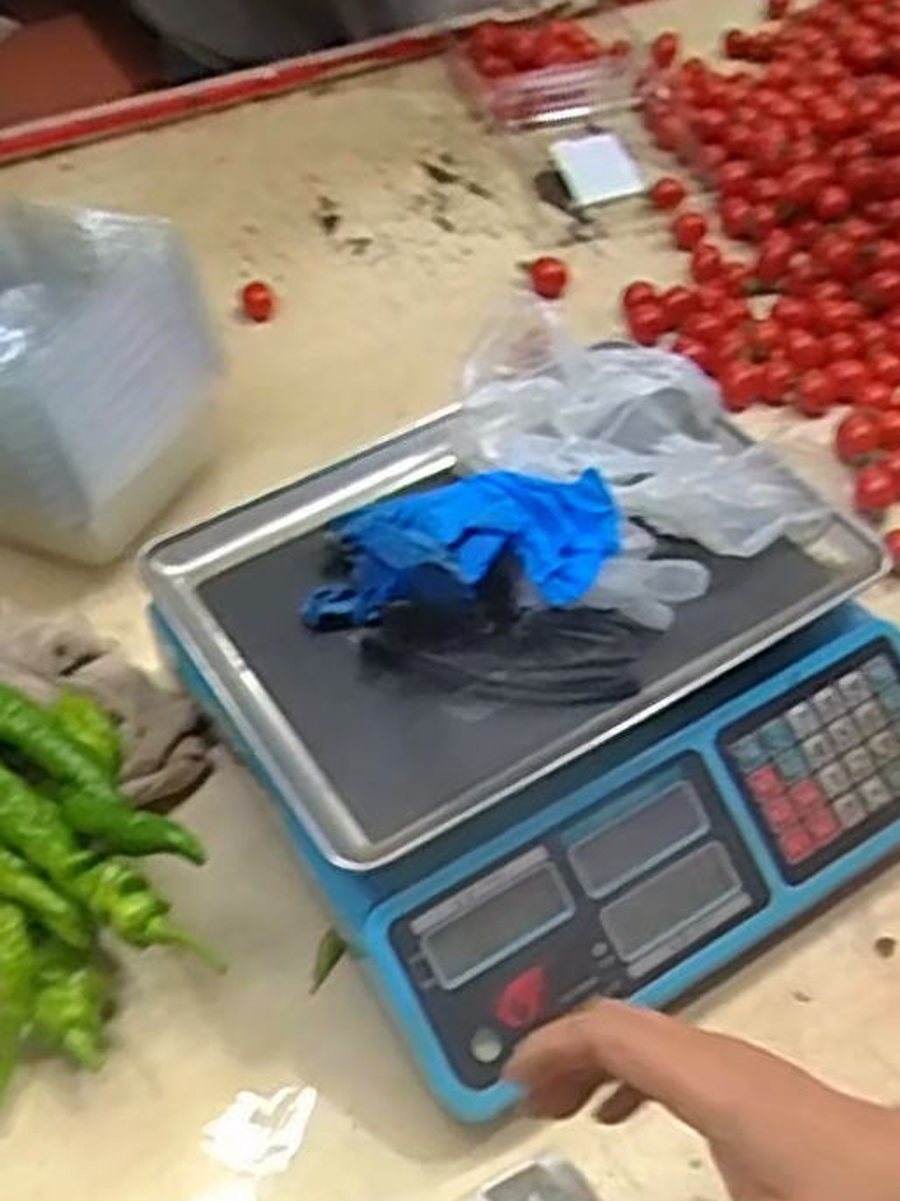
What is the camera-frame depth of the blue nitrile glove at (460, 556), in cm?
61.5
